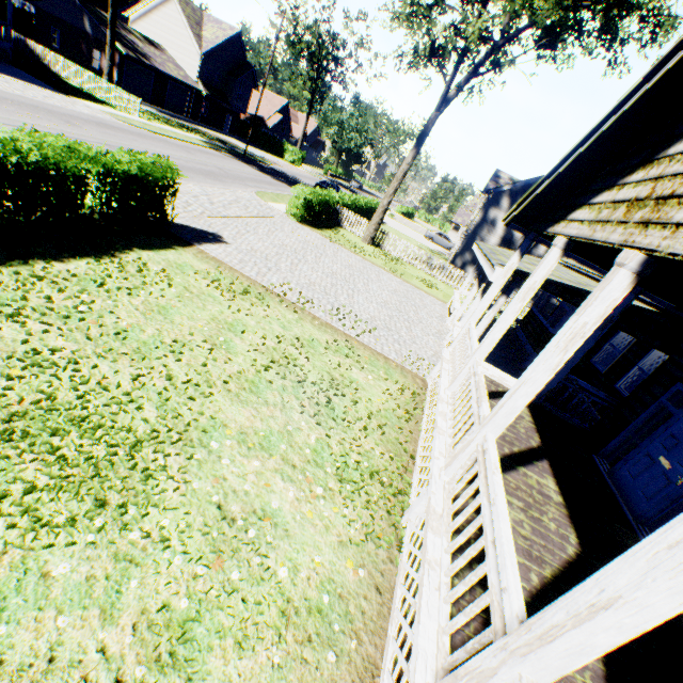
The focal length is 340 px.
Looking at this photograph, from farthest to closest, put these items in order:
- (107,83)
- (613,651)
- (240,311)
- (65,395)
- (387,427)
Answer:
(107,83) → (240,311) → (387,427) → (65,395) → (613,651)

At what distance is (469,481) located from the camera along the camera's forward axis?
5047 millimetres

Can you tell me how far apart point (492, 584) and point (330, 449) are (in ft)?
11.2

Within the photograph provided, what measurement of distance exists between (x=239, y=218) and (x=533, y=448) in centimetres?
1408

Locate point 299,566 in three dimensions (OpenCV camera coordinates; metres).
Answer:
(-0.50, 2.64, 4.02)

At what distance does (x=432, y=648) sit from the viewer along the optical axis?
2.86 metres

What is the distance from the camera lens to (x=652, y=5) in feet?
63.3

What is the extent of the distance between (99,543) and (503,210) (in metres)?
30.2

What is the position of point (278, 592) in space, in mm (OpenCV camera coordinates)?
(-687, 2721, 3697)

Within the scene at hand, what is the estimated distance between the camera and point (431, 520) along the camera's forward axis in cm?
401

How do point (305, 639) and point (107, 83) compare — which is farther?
point (107, 83)

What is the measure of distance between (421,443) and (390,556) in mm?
2605

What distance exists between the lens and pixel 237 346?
281 inches

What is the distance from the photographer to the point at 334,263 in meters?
15.8

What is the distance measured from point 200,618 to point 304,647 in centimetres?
107

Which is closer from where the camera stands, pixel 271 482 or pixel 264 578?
pixel 264 578

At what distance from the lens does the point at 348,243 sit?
20859 mm

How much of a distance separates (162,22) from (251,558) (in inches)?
2208

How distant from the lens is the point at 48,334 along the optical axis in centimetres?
526

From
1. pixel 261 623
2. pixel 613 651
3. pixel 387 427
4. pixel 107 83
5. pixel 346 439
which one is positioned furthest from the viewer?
pixel 107 83

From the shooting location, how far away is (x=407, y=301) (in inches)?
619

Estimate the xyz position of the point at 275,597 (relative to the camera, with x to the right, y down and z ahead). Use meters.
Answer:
(-0.70, 2.74, 3.66)

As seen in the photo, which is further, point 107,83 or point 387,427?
point 107,83
